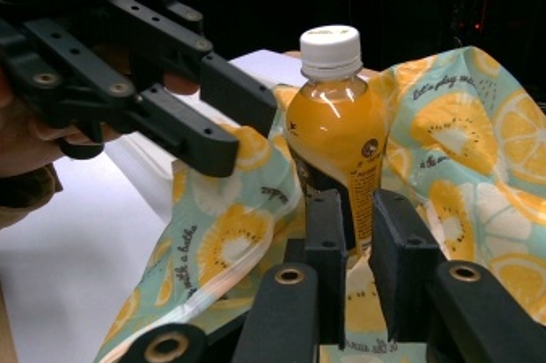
width of the white cap at (330, 44)? about 2.9 centimetres
From the camera, how far is the orange-drink bottle at (336, 133)? about 17.9 centimetres
